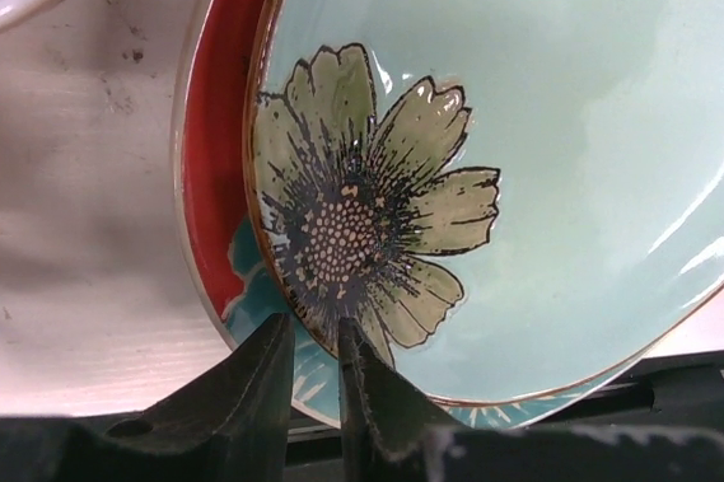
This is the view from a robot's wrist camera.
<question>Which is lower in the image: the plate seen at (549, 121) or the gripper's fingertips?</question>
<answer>the gripper's fingertips</answer>
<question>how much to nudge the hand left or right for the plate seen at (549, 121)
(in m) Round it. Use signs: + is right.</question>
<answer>0.07</answer>
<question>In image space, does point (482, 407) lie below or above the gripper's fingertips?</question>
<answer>below</answer>
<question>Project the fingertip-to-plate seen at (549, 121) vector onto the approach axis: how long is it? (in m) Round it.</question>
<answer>0.06</answer>
